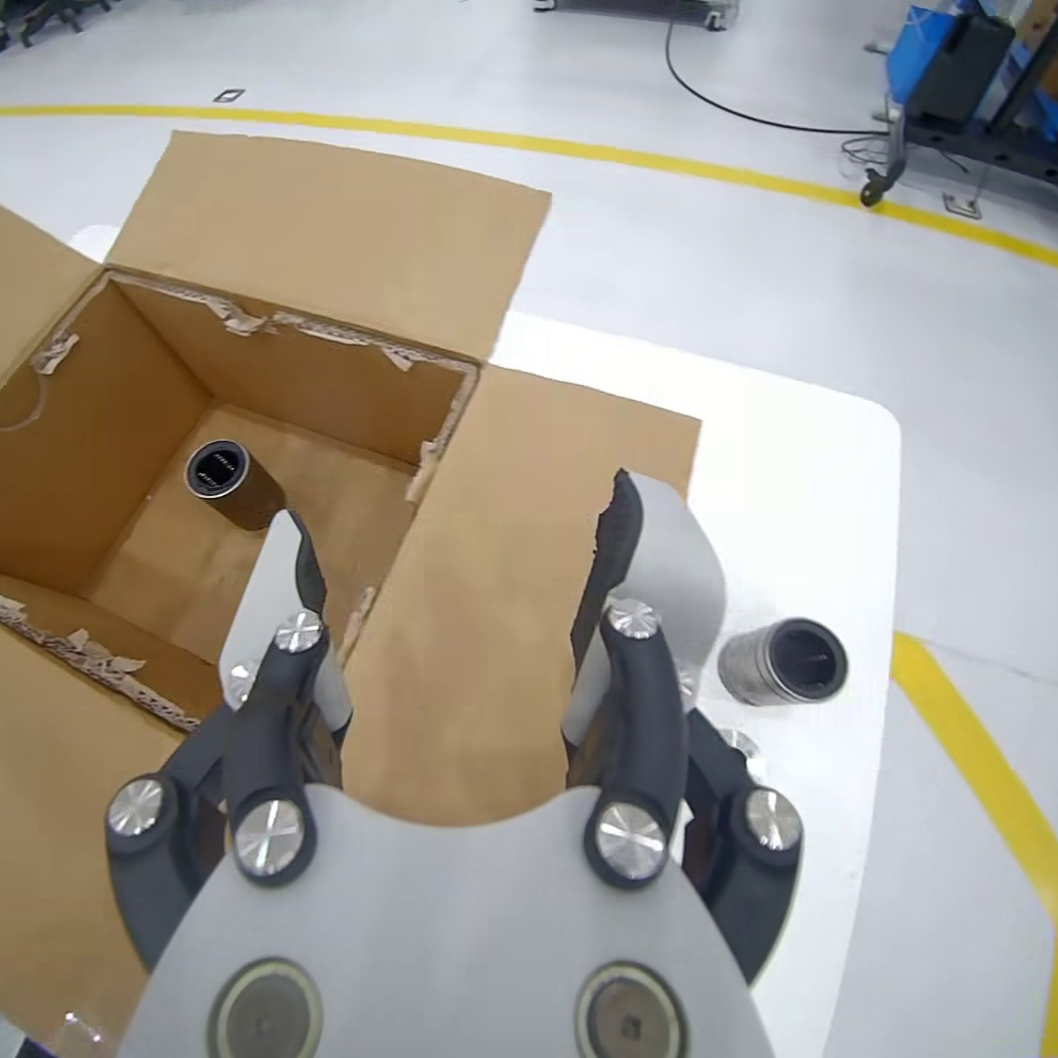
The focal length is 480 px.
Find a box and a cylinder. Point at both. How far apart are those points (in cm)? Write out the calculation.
Box: at (312, 303), depth ≈ 29.4 cm
Cylinder: at (222, 472), depth ≈ 38.1 cm
Offset in the image plane ≈ 14.0 cm
Depth offset = 38.1 - 29.4 = 8.7 cm
Distance = sqrt(offset in the image plane^2 + depth offset^2) = sqrt(14.0^2 + 8.7^2) = 16.5 cm
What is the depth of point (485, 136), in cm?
173.9
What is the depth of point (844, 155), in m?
1.549
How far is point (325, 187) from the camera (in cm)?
30.3
